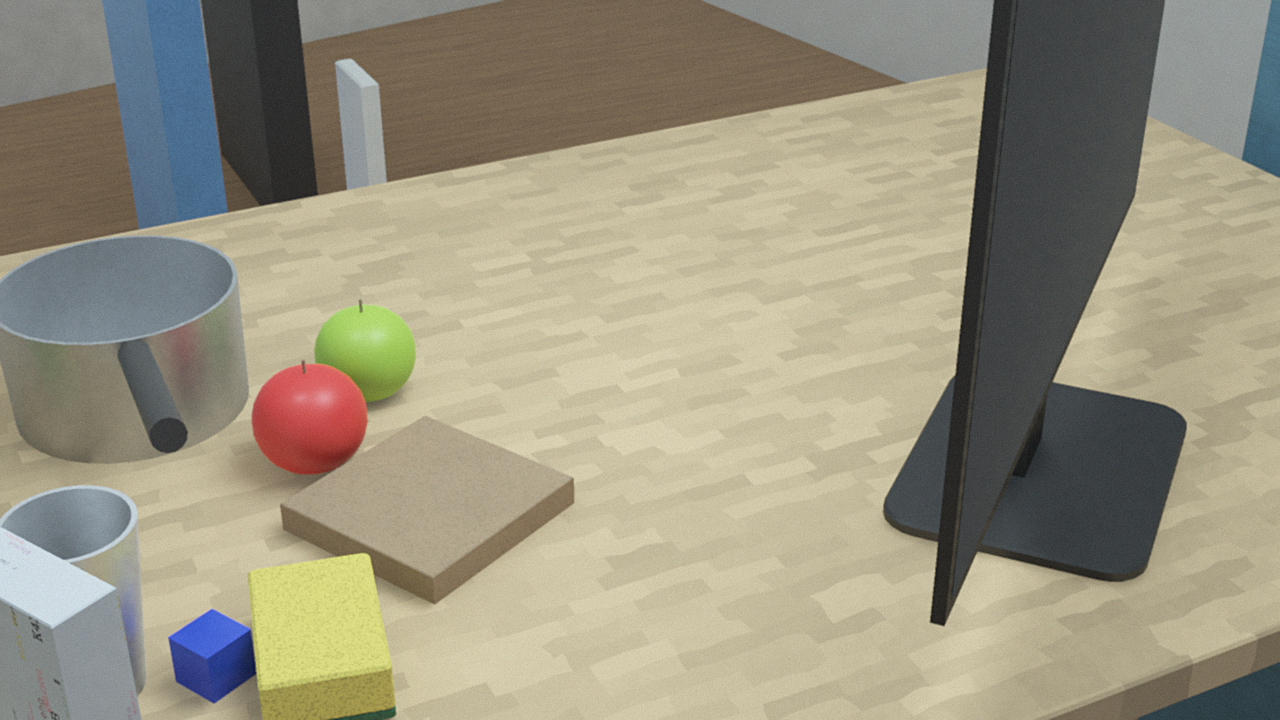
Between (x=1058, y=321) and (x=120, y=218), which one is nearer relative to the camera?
(x=1058, y=321)

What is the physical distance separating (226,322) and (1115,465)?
61.8 centimetres

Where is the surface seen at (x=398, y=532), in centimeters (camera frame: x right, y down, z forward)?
(-15.1, 10.8, 105.3)

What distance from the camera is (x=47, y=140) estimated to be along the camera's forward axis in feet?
13.785

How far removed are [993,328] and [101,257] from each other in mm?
723

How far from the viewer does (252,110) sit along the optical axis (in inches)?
145.47

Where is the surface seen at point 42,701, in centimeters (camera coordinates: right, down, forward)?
(-26.8, 15.3, 75.6)

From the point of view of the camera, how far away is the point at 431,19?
503.0 centimetres

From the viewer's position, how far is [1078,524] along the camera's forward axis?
107.9cm

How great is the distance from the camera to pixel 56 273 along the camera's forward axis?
4.079ft

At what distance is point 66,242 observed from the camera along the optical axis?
3685mm

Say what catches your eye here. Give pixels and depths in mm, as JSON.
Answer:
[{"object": "monitor", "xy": [1032, 311], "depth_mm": 937}, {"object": "pot", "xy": [116, 303], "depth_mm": 1279}]

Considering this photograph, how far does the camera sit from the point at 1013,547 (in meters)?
1.058

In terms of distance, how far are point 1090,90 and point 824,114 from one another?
76.5 cm

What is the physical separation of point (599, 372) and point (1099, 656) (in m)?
0.447

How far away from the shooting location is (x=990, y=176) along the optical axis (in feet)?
2.453

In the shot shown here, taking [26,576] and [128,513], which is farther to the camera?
[128,513]
